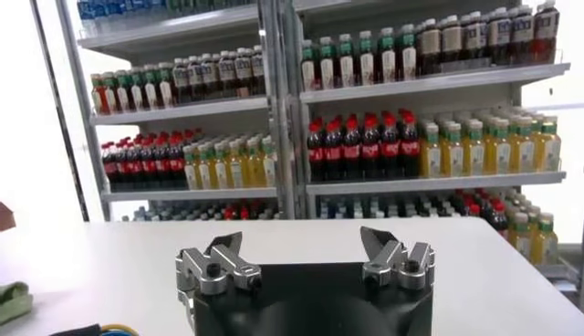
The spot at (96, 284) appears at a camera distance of four hundred eighty-eight millimetres.
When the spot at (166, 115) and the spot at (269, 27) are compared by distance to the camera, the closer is the spot at (269, 27).
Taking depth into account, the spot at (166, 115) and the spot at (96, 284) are nine hundred eight millimetres apart.
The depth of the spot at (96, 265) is five hundred fifty-three millimetres.
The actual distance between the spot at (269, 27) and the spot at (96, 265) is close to eight hundred forty-five millimetres.
